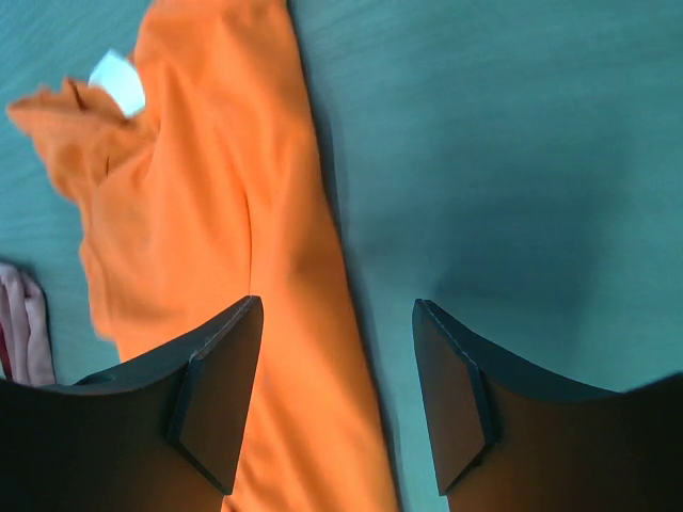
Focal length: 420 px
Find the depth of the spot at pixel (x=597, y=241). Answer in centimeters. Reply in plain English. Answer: The estimated depth of the spot at pixel (x=597, y=241) from the camera is 12.3cm.
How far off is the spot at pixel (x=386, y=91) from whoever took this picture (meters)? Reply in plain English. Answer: The distance between the lens and the spot at pixel (x=386, y=91) is 0.152m.
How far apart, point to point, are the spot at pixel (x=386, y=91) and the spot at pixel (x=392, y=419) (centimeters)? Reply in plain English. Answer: The distance separating the spot at pixel (x=386, y=91) and the spot at pixel (x=392, y=419) is roughly 13.5cm.
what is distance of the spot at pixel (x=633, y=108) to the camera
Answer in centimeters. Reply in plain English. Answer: From the lens, the spot at pixel (x=633, y=108) is about 11.2cm away.
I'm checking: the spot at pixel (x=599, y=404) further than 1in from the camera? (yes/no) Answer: yes
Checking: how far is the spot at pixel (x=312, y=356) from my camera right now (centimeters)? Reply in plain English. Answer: From the lens, the spot at pixel (x=312, y=356) is about 17.2cm away.
